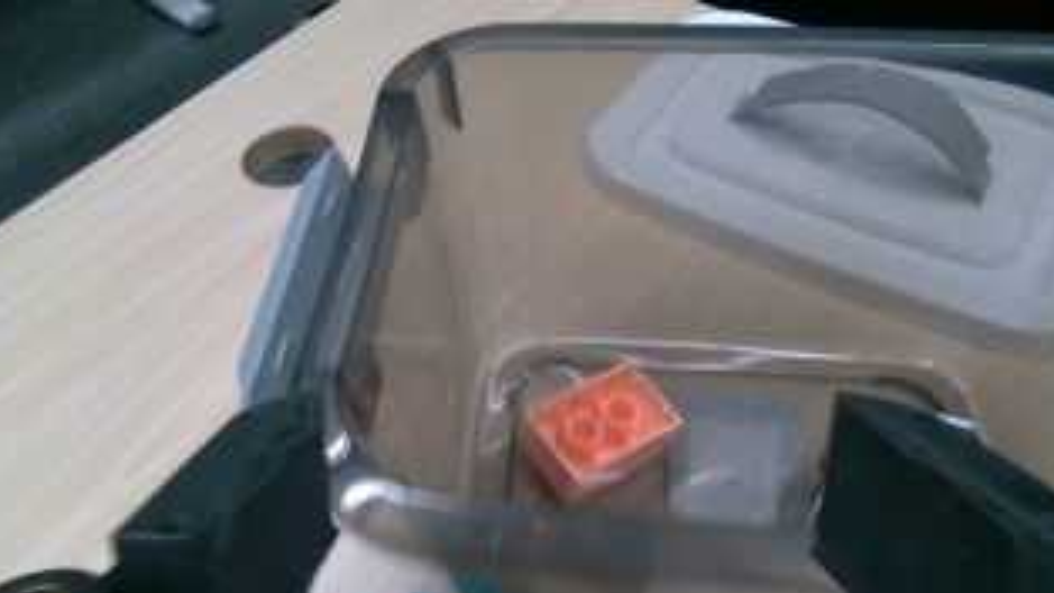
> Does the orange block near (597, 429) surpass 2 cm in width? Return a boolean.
true
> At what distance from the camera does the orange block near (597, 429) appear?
Somewhere near 26.5 cm.
